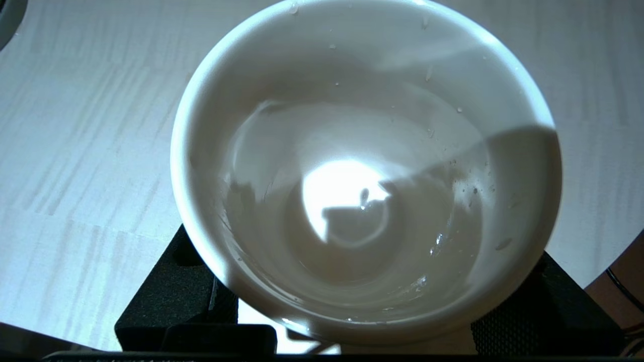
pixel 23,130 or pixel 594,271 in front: pixel 594,271
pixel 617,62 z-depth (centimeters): 22
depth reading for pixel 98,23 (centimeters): 29
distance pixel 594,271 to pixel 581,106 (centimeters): 11
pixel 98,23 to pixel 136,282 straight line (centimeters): 23
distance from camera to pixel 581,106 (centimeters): 21
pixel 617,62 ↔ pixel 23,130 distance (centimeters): 46
